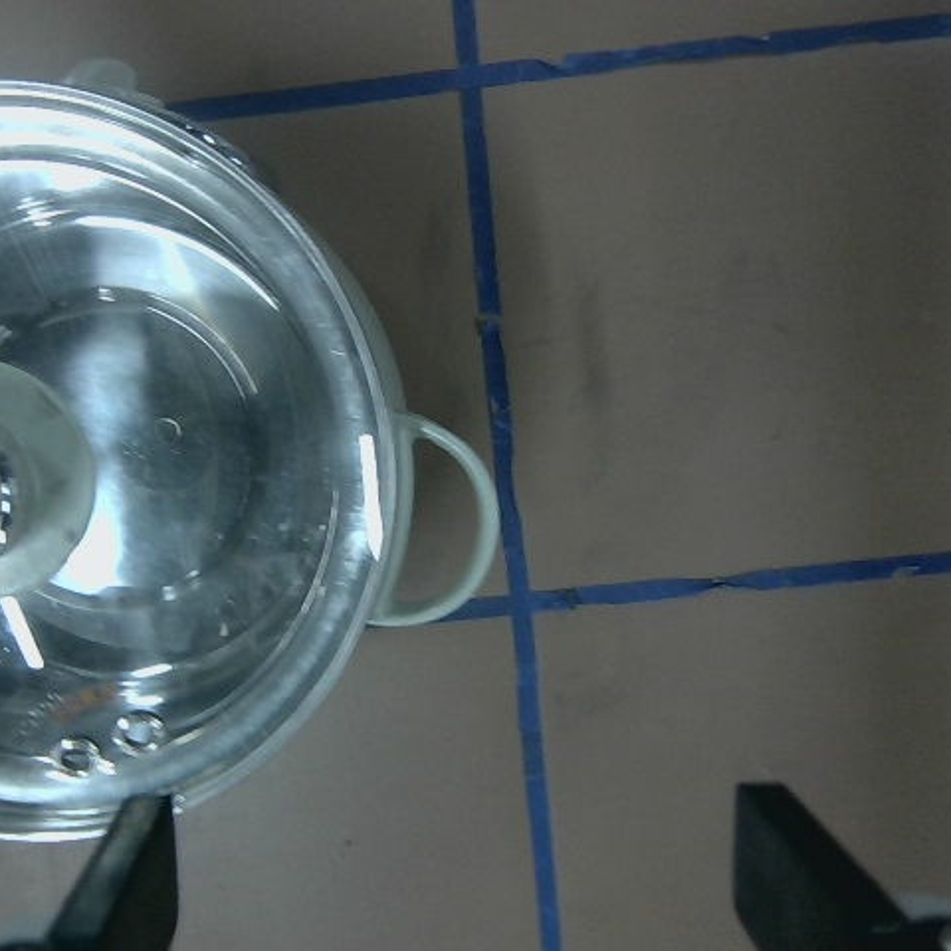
- TCP lateral offset to the lid at [66, 424] (cm; count right as positive): -10.1
- gripper approach distance the lid at [66, 424] (cm): 10.5
- Wrist image vertical direction from the tool axis for the lid at [66, 424]: up
